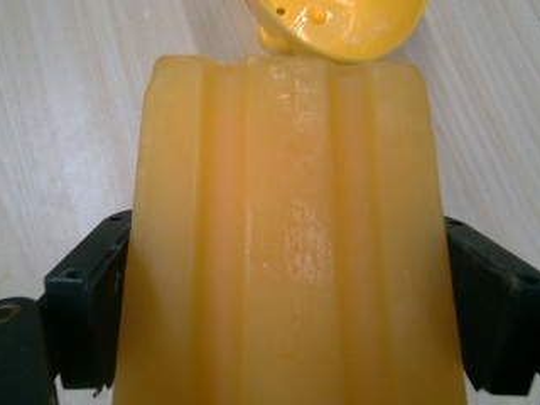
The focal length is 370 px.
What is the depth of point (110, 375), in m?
0.07
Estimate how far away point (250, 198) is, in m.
0.08
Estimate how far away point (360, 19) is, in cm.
15.5
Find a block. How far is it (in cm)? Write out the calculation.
Pixel: (291, 245)
Opposite edges: (132, 230), (444, 230)
Apparent span = 444 - 132 = 312 px
True span ≈ 6.7 cm
Distance from the camera = focal length * true span / apparent span = 370 * 6.7 / 312 = 7.9 cm
